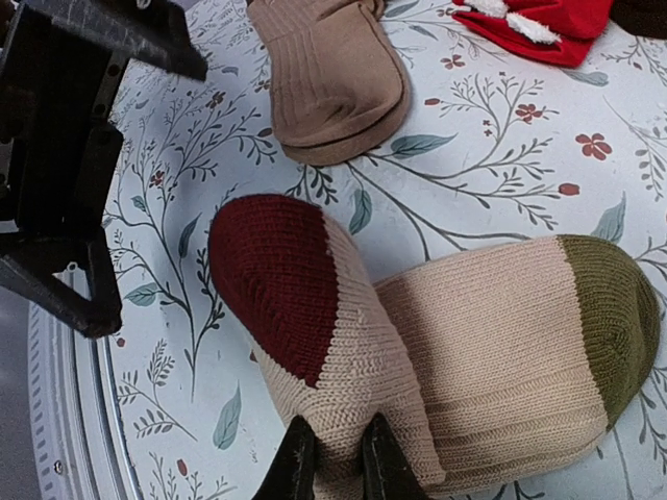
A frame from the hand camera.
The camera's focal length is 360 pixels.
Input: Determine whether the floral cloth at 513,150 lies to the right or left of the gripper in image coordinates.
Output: right
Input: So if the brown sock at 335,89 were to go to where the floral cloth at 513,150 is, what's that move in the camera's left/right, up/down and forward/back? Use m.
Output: right 0.079, then down 0.046, then back 0.047
